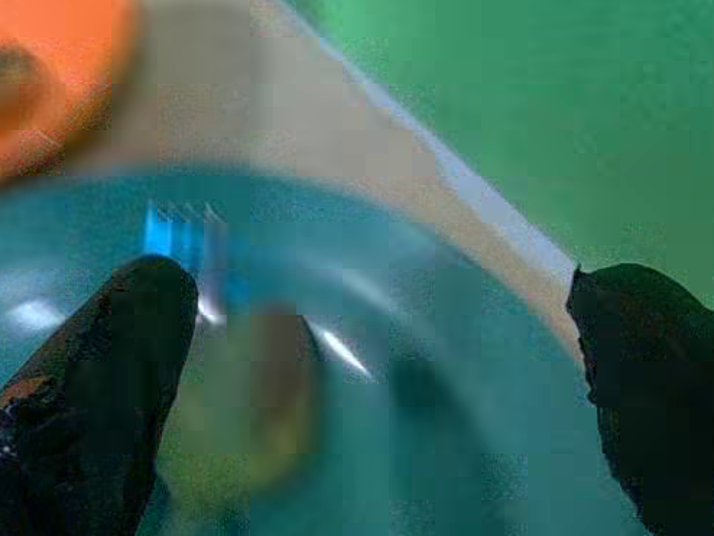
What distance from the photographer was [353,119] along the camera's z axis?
230 millimetres

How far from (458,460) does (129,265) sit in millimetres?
95

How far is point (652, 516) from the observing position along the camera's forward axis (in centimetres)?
8.1

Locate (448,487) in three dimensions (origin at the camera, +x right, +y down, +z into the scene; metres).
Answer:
(0.022, 0.052, 0.143)

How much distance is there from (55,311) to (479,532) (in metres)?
0.12

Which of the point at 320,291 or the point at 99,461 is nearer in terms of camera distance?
the point at 99,461

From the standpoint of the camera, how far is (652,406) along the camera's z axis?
8.1 centimetres

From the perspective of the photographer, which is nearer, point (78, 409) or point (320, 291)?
point (78, 409)

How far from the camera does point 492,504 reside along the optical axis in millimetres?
139

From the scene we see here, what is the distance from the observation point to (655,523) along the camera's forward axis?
8.0cm

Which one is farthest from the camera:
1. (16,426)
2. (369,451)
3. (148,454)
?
(369,451)

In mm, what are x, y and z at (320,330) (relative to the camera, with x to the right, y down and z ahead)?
(-11, 18, 168)

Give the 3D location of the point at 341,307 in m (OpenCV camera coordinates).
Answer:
(-0.005, 0.011, 0.170)

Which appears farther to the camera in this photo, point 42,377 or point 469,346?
point 469,346

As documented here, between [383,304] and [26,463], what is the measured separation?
0.12 meters

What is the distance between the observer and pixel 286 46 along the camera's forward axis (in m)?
0.26

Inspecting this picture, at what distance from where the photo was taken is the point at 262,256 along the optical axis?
0.569 ft

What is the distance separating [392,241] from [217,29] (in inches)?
6.04

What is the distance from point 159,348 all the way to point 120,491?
20 millimetres

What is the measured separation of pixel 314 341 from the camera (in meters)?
0.17

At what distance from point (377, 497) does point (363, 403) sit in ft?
0.08

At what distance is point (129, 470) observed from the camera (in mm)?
75

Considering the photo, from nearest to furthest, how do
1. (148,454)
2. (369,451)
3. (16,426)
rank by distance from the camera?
(16,426) → (148,454) → (369,451)
